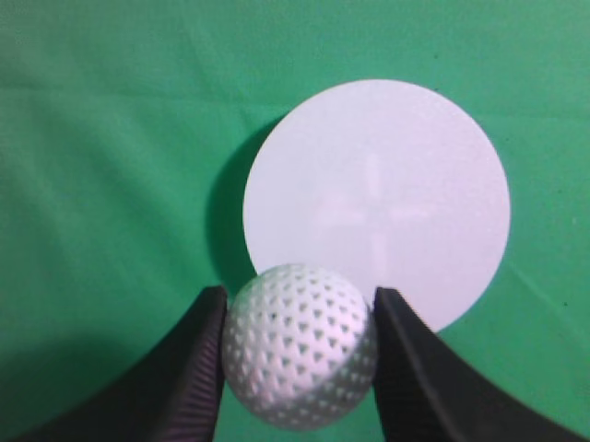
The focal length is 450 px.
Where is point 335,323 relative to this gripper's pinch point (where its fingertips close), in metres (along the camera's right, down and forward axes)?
(0.007, -0.005, -0.018)

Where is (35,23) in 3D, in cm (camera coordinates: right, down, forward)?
(-13.7, -9.7, 24.2)

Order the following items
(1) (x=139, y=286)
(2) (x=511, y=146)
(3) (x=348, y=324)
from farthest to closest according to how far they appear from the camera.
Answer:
(1) (x=139, y=286), (2) (x=511, y=146), (3) (x=348, y=324)

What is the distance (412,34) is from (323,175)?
80 mm

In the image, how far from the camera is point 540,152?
0.685ft

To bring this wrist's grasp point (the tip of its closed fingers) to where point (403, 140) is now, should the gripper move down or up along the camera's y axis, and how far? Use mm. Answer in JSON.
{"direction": "up", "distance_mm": 62}

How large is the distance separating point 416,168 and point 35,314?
0.207 metres

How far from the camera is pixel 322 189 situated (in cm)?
21.3

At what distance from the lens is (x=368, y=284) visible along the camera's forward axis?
0.213m

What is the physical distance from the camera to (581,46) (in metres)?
0.207

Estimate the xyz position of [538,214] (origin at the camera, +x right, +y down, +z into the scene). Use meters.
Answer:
(0.111, 0.004, 0.208)

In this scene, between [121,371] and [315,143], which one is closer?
[315,143]

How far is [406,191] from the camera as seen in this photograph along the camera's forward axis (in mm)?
211

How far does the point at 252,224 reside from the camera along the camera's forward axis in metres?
0.213

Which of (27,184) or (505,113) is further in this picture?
(27,184)

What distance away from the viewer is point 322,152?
0.694ft

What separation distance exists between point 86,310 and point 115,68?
12.6 cm

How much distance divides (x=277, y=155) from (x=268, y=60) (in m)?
0.052

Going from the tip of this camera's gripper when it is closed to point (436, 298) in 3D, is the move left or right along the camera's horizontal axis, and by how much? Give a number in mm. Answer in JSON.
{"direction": "right", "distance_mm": 63}

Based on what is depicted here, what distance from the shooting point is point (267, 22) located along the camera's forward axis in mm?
228

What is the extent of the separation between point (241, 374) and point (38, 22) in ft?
0.759

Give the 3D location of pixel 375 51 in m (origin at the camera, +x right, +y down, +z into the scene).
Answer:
(0.039, -0.075, 0.220)

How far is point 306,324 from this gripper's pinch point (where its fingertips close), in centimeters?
2.0

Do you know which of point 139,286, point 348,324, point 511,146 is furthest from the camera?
point 139,286

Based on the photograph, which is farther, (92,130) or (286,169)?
(92,130)

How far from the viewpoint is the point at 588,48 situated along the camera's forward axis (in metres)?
0.207

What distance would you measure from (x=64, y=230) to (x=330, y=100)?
5.99 inches
